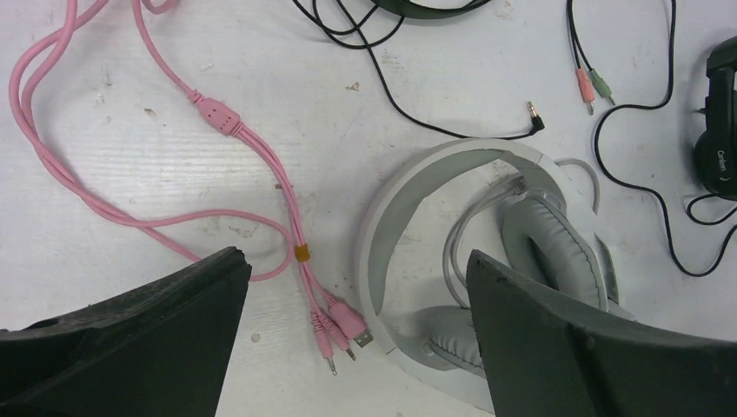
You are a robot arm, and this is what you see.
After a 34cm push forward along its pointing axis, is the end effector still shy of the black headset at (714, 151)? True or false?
false
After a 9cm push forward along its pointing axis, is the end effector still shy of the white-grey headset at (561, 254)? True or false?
false
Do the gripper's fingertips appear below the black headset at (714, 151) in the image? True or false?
true
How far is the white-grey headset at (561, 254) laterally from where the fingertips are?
right: 14.2cm
